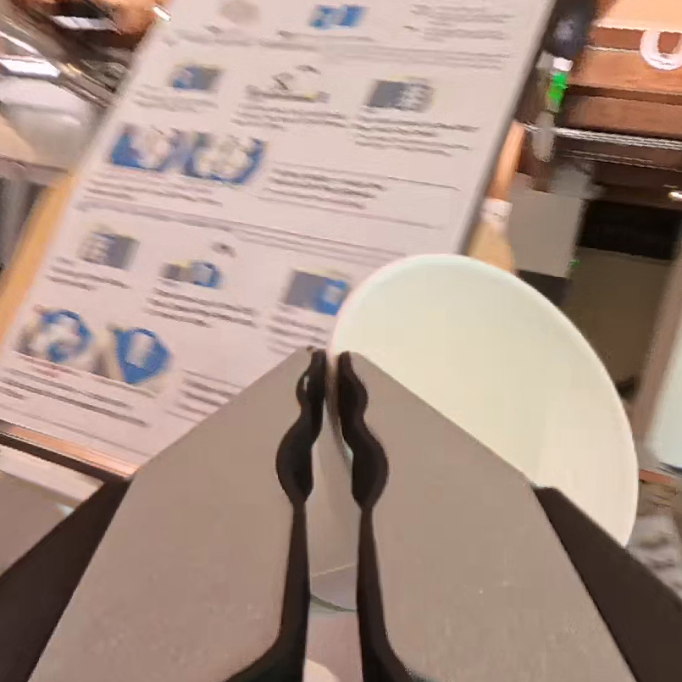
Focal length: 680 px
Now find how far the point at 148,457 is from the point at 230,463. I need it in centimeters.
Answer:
31.8 cm
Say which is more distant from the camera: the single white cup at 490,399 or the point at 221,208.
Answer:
the point at 221,208
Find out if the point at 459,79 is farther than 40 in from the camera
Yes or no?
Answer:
no
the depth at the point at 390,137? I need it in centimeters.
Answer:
44.5 cm
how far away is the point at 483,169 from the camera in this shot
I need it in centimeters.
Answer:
41.5 cm
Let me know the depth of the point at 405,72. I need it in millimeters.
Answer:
467 mm
